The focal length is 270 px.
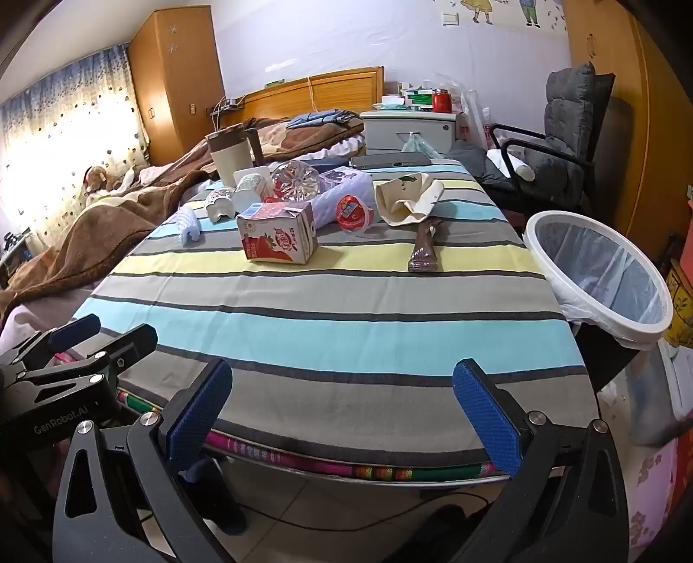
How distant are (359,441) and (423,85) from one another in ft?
4.983

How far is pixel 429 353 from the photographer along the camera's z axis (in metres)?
0.159

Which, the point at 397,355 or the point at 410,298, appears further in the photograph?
the point at 410,298

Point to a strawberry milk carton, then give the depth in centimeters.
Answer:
(277,236), 24.2 centimeters

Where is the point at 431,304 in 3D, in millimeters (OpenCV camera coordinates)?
(69, 12, 192)

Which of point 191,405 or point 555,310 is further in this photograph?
point 555,310

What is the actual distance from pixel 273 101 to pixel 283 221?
1.767 metres

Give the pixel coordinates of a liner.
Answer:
[600, 275]

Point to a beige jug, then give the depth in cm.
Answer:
(232, 152), 45.7 cm

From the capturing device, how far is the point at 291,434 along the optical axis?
0.422 feet

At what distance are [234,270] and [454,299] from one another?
0.211 metres

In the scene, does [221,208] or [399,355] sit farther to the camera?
[221,208]

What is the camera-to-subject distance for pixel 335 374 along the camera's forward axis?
15.7 centimetres

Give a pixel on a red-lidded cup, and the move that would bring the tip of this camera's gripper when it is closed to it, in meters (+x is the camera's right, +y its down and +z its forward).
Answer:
(353, 212), offset (0.014, -0.118, 0.151)

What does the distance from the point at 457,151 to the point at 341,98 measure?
2.889 ft

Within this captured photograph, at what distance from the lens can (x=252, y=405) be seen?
144 millimetres

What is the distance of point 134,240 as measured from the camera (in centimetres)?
51.6

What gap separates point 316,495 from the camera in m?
0.473

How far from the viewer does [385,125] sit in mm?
924

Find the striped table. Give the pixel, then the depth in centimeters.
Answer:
(347, 312), 19.7 centimeters

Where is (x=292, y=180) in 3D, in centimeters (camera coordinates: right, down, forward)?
(-5.5, -12.3, 28.5)

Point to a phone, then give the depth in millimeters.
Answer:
(390,160), 487 millimeters

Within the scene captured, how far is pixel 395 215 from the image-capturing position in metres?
0.283
